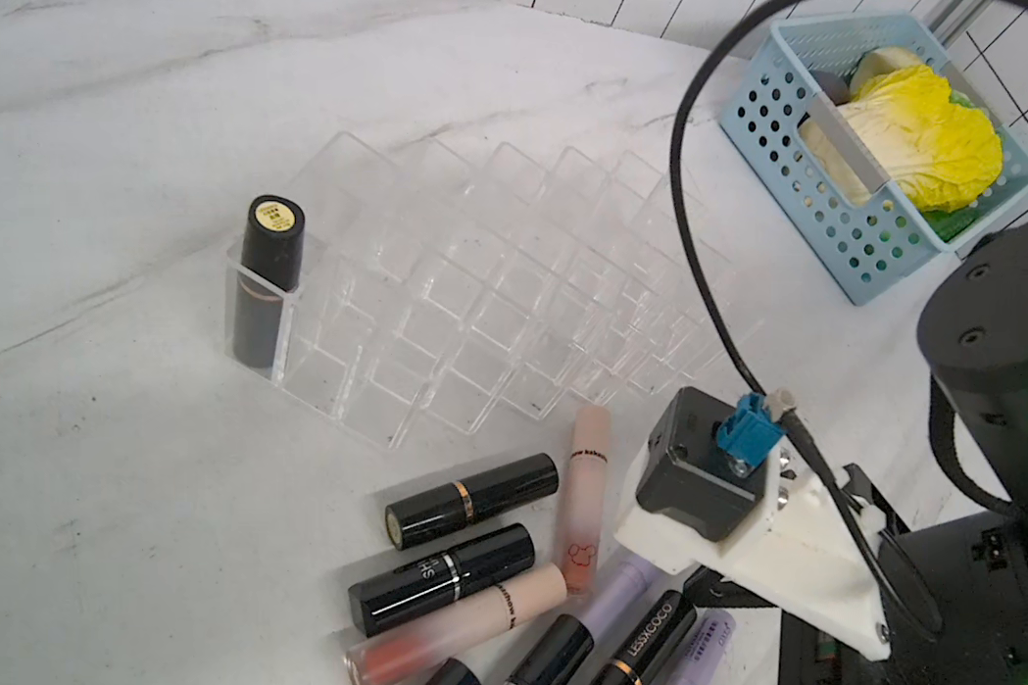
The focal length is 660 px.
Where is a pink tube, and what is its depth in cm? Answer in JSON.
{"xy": [587, 472], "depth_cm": 32.2}
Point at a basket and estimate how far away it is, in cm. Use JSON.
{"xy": [875, 240], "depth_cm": 48.9}
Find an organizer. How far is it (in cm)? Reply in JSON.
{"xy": [496, 285], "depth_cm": 36.5}
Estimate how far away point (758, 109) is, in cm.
51.4
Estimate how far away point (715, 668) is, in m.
0.316
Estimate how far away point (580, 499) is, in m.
0.315
